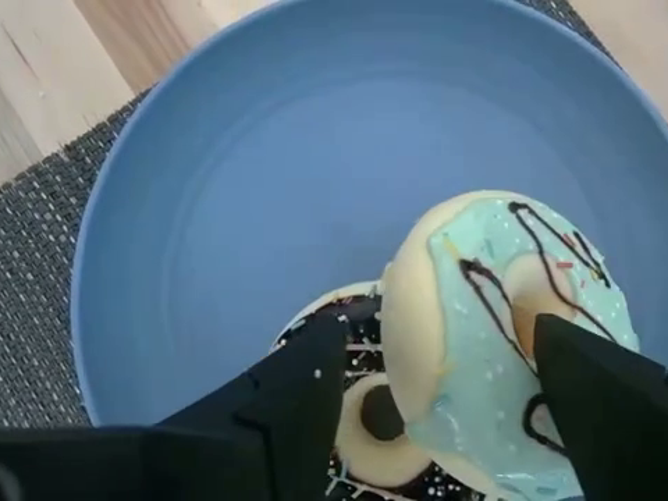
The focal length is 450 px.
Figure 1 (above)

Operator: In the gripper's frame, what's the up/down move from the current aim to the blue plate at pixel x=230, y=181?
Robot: up by 2.3 cm
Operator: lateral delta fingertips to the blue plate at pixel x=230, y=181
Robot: left by 7.1 cm
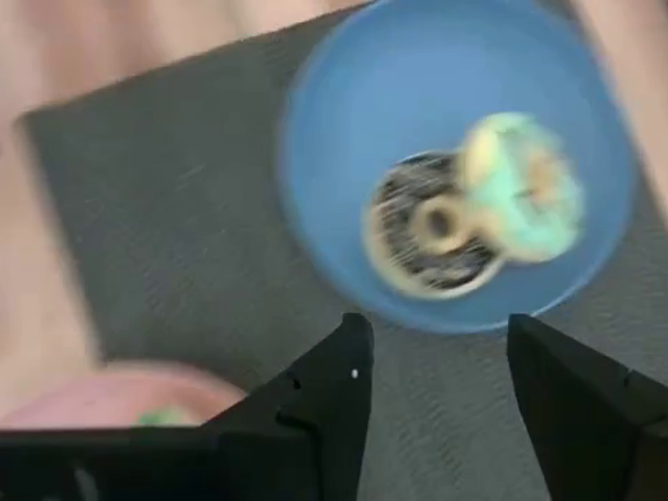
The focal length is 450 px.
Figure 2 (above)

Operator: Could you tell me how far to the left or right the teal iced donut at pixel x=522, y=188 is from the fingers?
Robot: right by 5.0 cm
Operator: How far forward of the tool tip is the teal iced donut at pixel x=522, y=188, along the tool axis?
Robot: 12.7 cm
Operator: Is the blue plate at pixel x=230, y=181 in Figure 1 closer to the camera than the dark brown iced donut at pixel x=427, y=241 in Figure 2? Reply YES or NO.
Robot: YES
